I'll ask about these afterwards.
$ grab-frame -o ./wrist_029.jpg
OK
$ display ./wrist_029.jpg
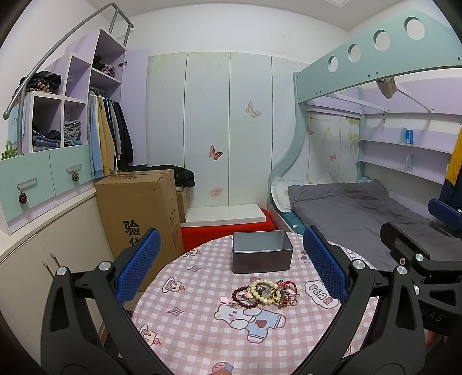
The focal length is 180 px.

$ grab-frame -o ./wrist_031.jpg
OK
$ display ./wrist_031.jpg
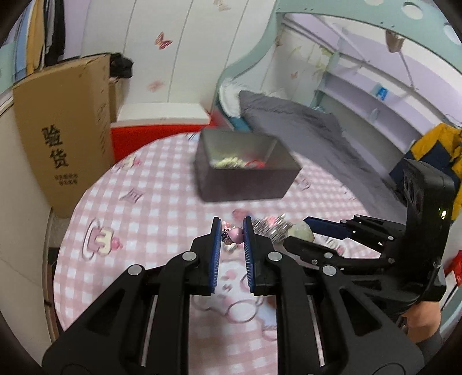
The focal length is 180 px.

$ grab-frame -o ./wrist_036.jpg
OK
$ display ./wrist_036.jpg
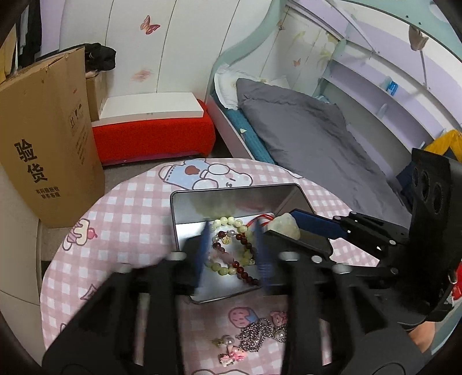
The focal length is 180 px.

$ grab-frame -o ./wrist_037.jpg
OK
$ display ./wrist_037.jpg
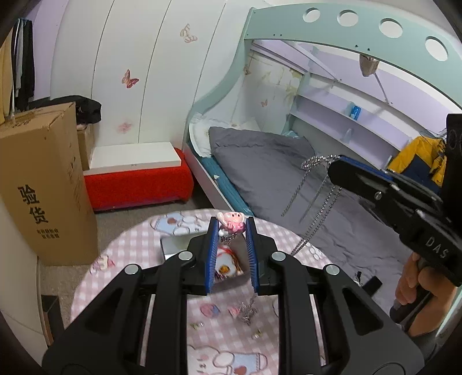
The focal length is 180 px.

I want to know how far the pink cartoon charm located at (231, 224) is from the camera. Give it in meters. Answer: 0.119 metres
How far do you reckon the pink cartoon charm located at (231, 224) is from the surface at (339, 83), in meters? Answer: 1.875 metres
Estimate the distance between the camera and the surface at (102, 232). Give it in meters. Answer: 0.903 metres
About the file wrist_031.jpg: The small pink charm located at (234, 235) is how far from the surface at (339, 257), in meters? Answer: 0.089 metres
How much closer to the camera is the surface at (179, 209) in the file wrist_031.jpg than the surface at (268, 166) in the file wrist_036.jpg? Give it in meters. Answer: 0.086 metres
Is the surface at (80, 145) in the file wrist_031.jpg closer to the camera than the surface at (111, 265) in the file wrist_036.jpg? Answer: No
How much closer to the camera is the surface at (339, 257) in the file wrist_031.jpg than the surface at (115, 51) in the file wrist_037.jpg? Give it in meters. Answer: 0.615 metres
